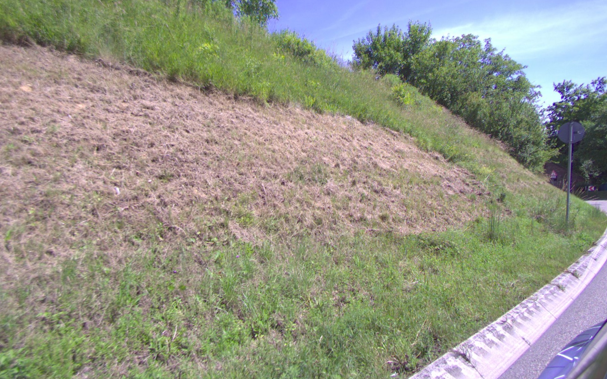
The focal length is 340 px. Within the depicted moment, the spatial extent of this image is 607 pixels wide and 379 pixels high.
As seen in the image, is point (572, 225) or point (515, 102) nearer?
point (572, 225)

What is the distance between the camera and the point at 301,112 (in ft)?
27.4

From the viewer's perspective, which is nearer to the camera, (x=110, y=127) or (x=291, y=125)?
(x=110, y=127)

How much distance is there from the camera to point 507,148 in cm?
2206

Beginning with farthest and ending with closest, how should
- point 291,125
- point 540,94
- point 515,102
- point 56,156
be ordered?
point 540,94 > point 515,102 > point 291,125 > point 56,156

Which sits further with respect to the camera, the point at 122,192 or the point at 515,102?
the point at 515,102

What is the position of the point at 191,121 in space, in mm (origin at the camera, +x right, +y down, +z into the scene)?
(-1840, -1069, 5532)

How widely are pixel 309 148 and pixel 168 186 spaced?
3331 mm

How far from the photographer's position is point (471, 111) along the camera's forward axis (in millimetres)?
26063

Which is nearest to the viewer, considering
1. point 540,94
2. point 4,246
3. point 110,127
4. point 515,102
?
point 4,246

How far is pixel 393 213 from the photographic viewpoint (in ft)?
20.4

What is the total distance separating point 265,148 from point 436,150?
749 cm

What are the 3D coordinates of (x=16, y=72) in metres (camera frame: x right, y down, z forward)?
(-3.77, -1.48, 4.37)

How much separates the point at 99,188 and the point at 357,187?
14.2ft

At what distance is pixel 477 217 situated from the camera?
7700mm

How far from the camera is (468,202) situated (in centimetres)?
854

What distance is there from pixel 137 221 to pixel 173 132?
6.80 feet

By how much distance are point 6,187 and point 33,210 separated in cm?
35

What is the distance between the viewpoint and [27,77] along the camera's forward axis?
174 inches

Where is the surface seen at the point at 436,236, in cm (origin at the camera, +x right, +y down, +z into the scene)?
(213, 72, 555)

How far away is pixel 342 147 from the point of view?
7.72m

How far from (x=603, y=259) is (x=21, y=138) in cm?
971

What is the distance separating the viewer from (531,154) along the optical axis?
75.8ft
